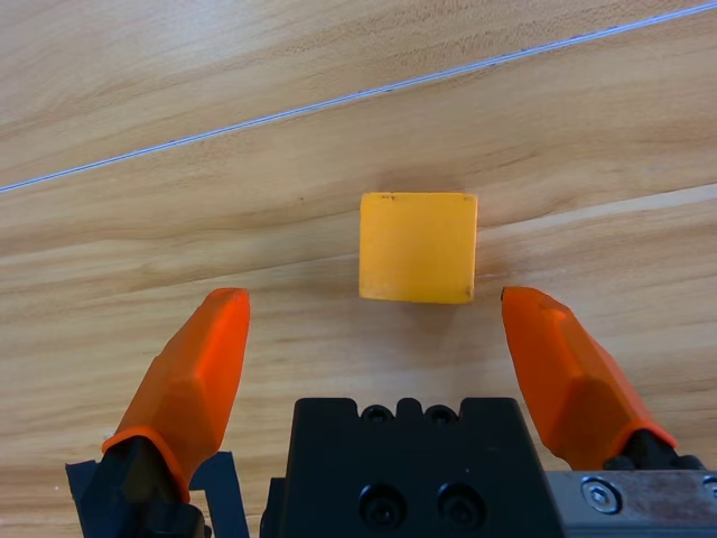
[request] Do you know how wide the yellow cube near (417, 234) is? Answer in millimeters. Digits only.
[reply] 39
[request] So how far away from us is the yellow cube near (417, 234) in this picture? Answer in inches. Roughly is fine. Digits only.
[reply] 6
